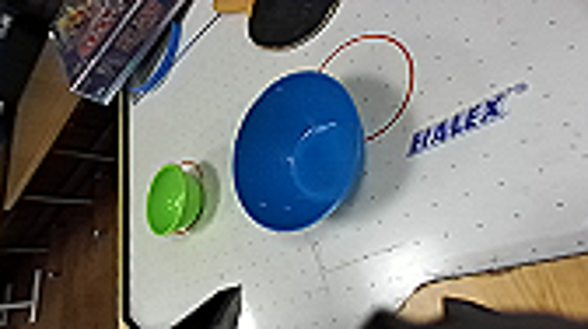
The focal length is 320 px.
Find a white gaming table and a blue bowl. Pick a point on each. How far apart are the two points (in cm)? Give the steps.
White gaming table: at (495, 197), depth ≈ 23.9 cm
Blue bowl: at (295, 152), depth ≈ 37.6 cm
Gap in the image plane ≈ 15.5 cm
Depth gap = 37.6 - 23.9 = 13.7 cm
Total distance = √(gap in the image plane² + depth gap²) = √(15.5² + 13.7²) = 20.7 cm
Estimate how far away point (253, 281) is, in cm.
38.7
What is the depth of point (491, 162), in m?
0.245
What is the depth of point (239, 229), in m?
0.425
